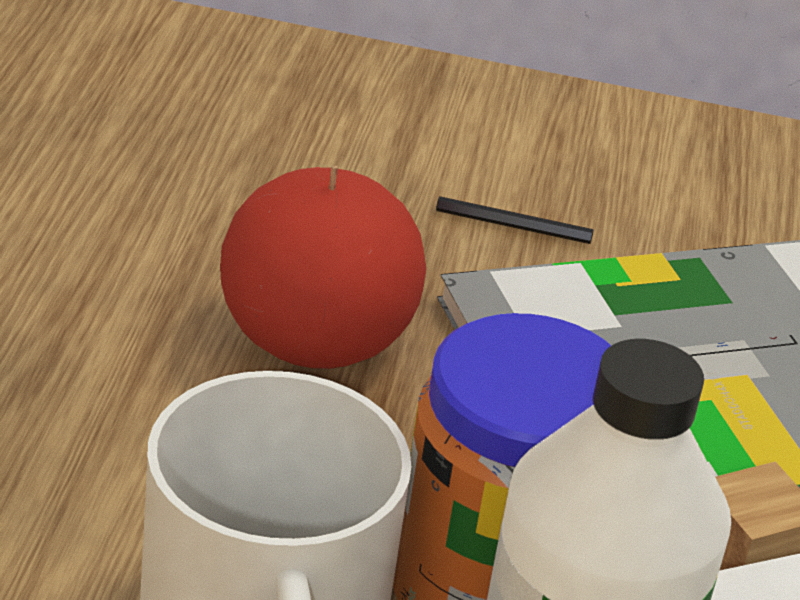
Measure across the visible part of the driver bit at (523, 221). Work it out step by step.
Actual size ≈ 7.3 cm
Edge pixels: (437, 203), (592, 236)
Size in pixels = √((592 - 437)² + (236 - 203)²) = 158 px
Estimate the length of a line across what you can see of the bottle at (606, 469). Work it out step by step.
Actual size ≈ 5.9 cm
Edge pixels: (514, 469), (710, 469)
Size in pixels = 710 - 514 = 196 px
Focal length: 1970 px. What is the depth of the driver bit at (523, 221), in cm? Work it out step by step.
Distance = focal length × actual size / size in pixels = 1970 × 7.3 / 158 = 91.0 cm
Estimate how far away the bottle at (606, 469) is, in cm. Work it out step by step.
Distance = focal length × actual size / size in pixels = 1970 × 5.9 / 196 = 59.3 cm
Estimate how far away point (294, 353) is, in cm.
78.2
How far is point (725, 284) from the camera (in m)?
0.872
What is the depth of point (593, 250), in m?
0.906
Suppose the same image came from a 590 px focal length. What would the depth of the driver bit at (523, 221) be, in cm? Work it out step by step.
Distance = focal length × actual size / size in pixels = 590 × 7.3 / 158 = 27.3 cm
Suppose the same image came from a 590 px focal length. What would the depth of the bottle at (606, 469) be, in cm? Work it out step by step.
Distance = focal length × actual size / size in pixels = 590 × 5.9 / 196 = 17.8 cm
